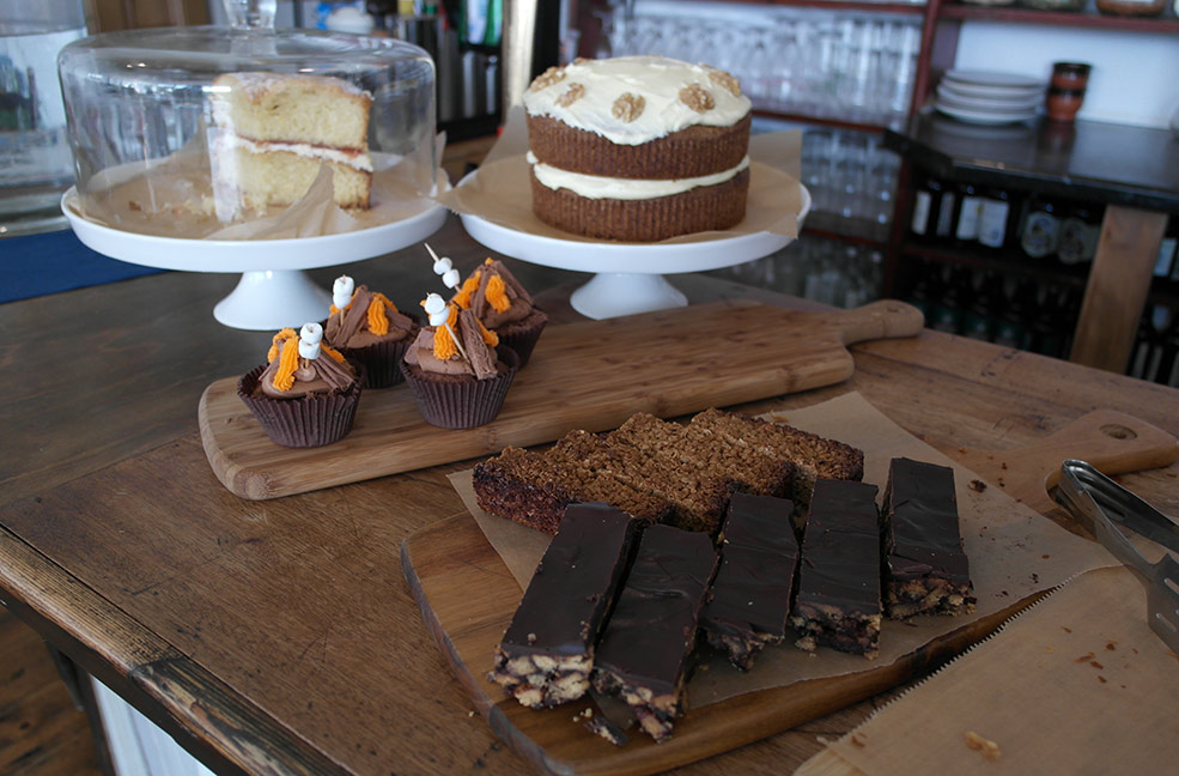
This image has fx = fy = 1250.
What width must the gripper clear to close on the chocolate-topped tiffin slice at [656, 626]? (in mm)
47 mm
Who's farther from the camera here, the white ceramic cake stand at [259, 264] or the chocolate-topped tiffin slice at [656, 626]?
the white ceramic cake stand
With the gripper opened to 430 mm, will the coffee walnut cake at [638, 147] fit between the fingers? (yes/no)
yes
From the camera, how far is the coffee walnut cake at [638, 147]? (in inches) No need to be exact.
41 in
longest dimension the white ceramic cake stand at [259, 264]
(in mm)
284 mm
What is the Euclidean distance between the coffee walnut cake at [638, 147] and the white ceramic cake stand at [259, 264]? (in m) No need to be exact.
0.32 m
